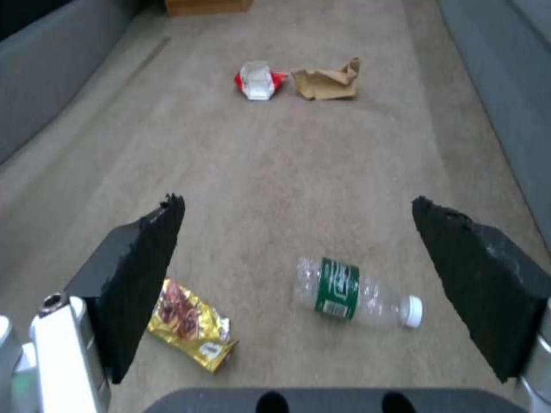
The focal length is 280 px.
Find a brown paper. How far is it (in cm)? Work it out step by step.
Pixel: (314, 84)
Opposite edges: (297, 90), (357, 76)
Span in pixels = √((357 - 297)² + (90 - 76)²) = 62 px
Actual span ≈ 16.0 cm
Depth = focal length · actual span / span in pixels = 280 · 16.0 / 62 = 72.3 cm
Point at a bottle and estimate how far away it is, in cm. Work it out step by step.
Pixel: (330, 285)
Opposite edges: (297, 277), (422, 314)
Span in pixels = √((422 - 297)² + (314 - 277)²) = 130 px
Actual span ≈ 17.8 cm
Depth = focal length · actual span / span in pixels = 280 · 17.8 / 130 = 38.3 cm
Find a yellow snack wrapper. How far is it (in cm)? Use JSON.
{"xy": [184, 322], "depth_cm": 43.5}
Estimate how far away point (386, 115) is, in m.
0.69
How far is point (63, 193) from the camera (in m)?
0.66
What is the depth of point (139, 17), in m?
1.41
